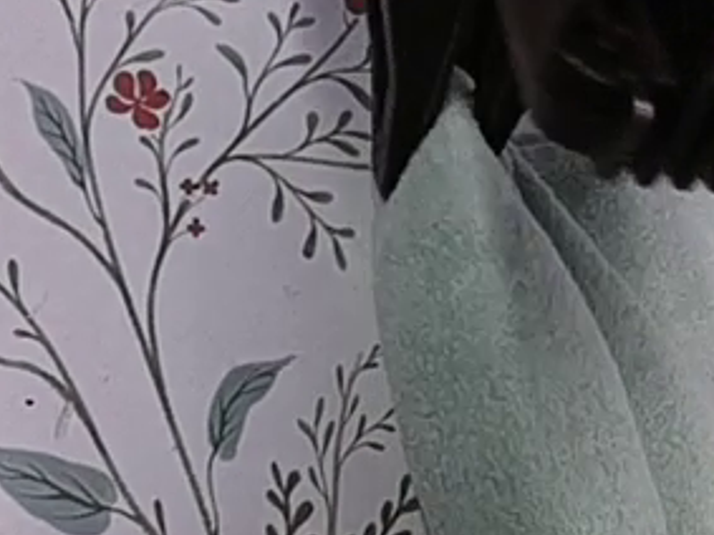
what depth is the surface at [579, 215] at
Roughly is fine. About 213 millimeters from the camera.
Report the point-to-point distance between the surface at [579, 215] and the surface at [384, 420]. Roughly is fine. Around 72 millimeters, point to point.
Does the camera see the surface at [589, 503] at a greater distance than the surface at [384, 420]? No
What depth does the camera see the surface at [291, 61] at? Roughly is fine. It's 222 millimeters away.
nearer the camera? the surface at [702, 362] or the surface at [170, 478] The surface at [170, 478], by the look of it.
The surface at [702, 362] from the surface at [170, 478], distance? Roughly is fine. Roughly 138 millimeters in a straight line.
